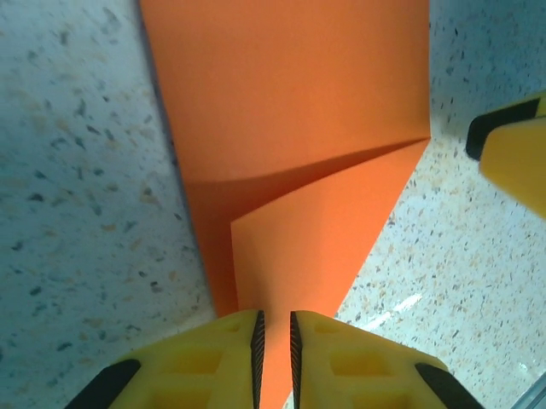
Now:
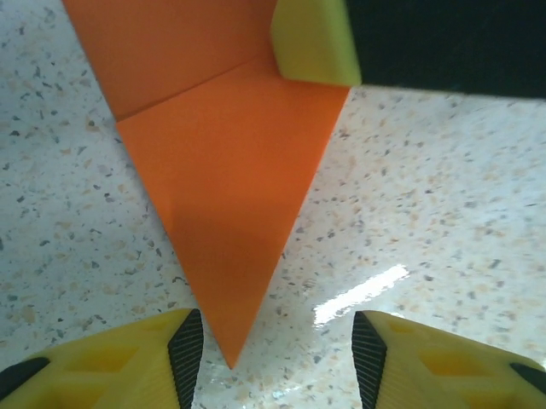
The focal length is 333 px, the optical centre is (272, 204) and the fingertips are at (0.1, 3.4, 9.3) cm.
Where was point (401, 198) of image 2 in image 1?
[414, 283]
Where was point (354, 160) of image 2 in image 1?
[392, 248]
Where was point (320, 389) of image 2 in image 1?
out of view
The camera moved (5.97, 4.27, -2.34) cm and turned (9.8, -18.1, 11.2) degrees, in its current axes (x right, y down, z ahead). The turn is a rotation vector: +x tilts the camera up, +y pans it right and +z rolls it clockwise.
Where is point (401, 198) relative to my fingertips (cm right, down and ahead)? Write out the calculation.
Match in image 1: (414, 283)
Lens distortion: small
Without the rotation = (414, 283) rotated by (-9.8, 18.1, -11.2) degrees = (602, 323)
Shift in x = 602 - 401 = 201 px
Pixels from centre = 602 - 272 = 330 px
Depth = (focal length · move right - pixels from centre · move ahead) / shift = (333 · 5.97 - 330 · (-2.34)) / 201 = (1988.01 - (-772.2)) / 201 = 2760.21 / 201 = 13.7 cm
Right of the camera = (x - centre x) · depth / focal length = (401 - 272) · 13.7 / 333 = 5.3 cm
Down from the camera = (y - centre y) · depth / focal length = (198 - 204) · 13.7 / 333 = -0.2 cm
Offset = (right, down, depth) - fingertips = (5.3, -0.2, 13.7) - (0.1, 3.4, 9.3) = (5.2, -3.6, 4.4) cm
Between the fingers? no
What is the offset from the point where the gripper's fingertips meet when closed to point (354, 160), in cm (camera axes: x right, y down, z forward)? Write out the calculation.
Match in image 1: (392, 248)
Lens distortion: small
Without the rotation = (392, 248) rotated by (-9.8, 18.1, -11.2) degrees = (554, 281)
Shift in x = 554 - 354 = 200 px
Pixels from centre = 554 - 272 = 282 px
Depth = (focal length · move right - pixels from centre · move ahead) / shift = (333 · 5.97 - 282 · (-2.34)) / 200 = (1988.01 - (-659.88)) / 200 = 2647.89 / 200 = 13.2 cm
Right of the camera = (x - centre x) · depth / focal length = (354 - 272) · 13.2 / 333 = 3.3 cm
Down from the camera = (y - centre y) · depth / focal length = (160 - 204) · 13.2 / 333 = -1.7 cm
Offset = (right, down, depth) - fingertips = (3.3, -1.7, 13.2) - (0.1, 3.4, 9.3) = (3.2, -5.1, 3.9) cm
Between the fingers? no
